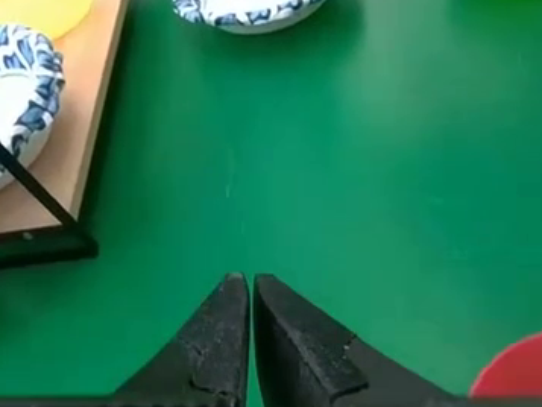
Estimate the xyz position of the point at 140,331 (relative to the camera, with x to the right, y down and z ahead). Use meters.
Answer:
(-0.088, 0.086, 0.320)

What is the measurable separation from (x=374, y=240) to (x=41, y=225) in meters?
0.224

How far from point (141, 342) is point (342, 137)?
207 mm

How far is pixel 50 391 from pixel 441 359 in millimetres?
242

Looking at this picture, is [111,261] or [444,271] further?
[111,261]

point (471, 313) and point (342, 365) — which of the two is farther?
point (471, 313)

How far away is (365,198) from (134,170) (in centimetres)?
18.7

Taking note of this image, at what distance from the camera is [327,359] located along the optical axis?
69 millimetres

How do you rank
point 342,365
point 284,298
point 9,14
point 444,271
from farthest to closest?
point 9,14
point 444,271
point 284,298
point 342,365

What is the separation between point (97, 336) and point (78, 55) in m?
0.266

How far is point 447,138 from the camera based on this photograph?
14.17 inches

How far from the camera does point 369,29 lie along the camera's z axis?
440mm

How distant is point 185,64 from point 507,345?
0.349 metres

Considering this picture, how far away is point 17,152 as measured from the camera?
30.8cm

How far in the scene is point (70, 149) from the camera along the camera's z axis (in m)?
0.365

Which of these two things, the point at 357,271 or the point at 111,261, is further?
the point at 111,261

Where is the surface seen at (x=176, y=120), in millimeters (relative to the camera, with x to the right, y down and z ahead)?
(-83, -72, 425)

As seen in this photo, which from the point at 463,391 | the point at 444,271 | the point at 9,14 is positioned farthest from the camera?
the point at 9,14

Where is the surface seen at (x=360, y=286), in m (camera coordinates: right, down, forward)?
(0.054, 0.051, 0.311)

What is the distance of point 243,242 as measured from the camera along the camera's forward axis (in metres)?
0.343

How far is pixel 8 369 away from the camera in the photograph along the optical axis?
0.320 metres

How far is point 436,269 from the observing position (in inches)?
12.19

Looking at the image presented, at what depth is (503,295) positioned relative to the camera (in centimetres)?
29.5
